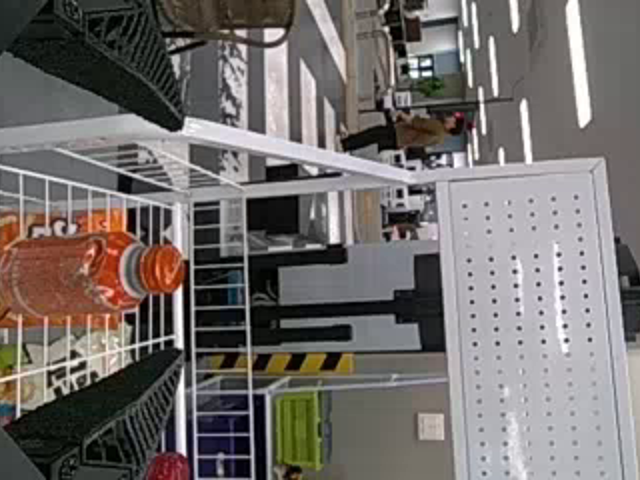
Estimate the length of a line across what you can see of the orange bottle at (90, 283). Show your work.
True size ≈ 5.9 cm
Edge pixels: (88, 235), (92, 313)
Size in the image = √((92 − 88)² + (313 − 235)²) = 78 px
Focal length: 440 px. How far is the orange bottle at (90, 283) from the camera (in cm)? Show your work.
Distance = focal length × true size ÷ size in the image = 440 × 5.9 ÷ 78 = 33.3 cm
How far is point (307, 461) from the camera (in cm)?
179.3
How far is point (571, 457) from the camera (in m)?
0.471
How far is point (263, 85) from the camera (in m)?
3.338
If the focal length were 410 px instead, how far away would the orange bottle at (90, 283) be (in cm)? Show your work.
Distance = focal length × true size ÷ size in the image = 410 × 5.9 ÷ 78 = 31.0 cm
